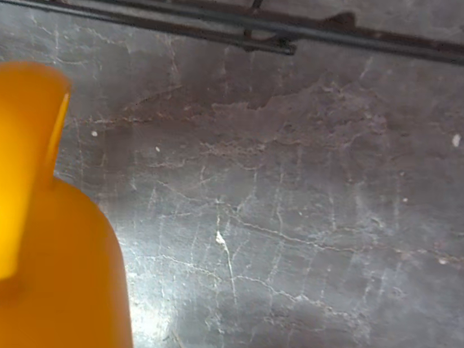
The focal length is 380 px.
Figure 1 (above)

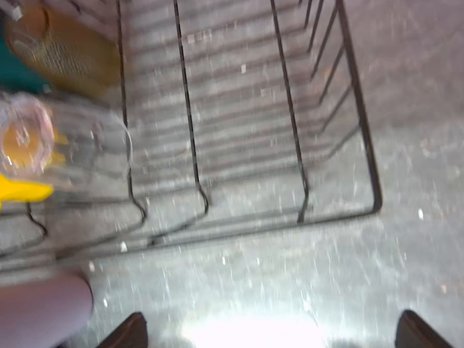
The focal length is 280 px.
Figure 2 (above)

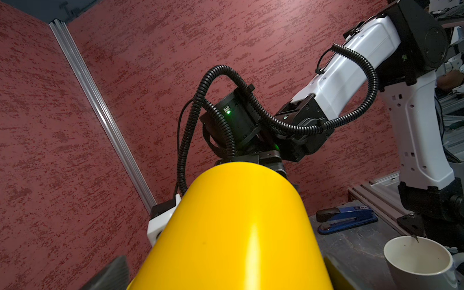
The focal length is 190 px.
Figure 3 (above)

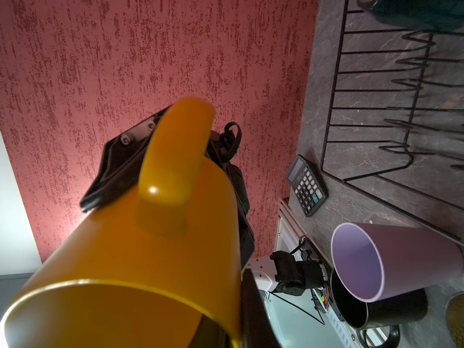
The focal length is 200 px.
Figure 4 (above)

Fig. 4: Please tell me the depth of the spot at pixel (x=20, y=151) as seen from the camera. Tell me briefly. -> Approximately 0.610 m.
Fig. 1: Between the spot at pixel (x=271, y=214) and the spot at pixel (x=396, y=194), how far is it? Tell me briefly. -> Around 0.071 m, point to point.
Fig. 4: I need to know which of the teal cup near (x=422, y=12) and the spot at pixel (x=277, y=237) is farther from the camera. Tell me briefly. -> I think the spot at pixel (x=277, y=237).
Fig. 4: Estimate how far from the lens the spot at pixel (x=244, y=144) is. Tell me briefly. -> Roughly 0.712 m from the viewpoint.
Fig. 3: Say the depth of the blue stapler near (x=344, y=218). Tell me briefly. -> Depth: 0.570 m.
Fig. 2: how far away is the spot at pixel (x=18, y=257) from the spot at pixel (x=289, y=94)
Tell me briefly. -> I get 0.396 m.
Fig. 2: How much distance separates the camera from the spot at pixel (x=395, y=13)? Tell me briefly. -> The depth is 0.270 m.
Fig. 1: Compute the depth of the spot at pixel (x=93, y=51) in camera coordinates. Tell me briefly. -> Roughly 0.209 m from the viewpoint.
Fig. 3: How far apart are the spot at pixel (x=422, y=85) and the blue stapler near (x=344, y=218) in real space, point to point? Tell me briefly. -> I'd say 0.378 m.
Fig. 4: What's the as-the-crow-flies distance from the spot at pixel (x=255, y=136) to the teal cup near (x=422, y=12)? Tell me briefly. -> Just about 0.516 m.
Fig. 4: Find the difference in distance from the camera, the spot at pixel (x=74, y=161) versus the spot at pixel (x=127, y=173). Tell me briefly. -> 0.560 m behind.
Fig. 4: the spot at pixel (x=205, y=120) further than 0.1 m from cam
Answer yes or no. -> No
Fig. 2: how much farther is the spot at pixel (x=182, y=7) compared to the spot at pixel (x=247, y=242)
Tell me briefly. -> It's 0.052 m deeper.
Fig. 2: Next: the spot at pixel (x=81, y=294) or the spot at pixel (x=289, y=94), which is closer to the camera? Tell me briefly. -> I'd say the spot at pixel (x=289, y=94).
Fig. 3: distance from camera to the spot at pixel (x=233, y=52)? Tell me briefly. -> It's 0.675 m away.
